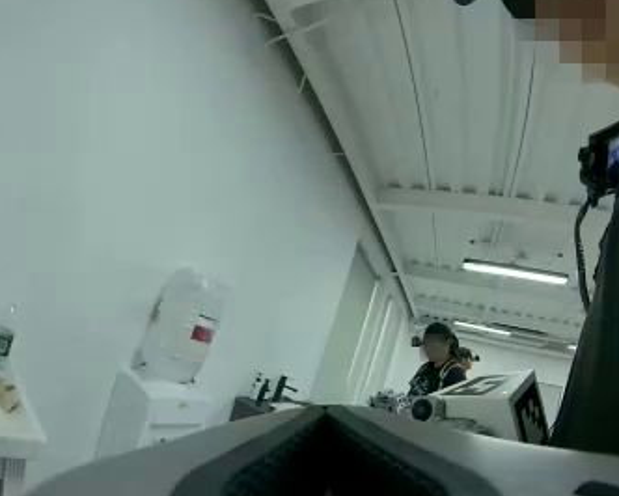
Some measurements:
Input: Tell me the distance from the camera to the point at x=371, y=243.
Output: 3.36 m.
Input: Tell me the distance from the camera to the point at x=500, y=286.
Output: 3.44 m.
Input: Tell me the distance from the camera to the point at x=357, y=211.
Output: 2.93 m.
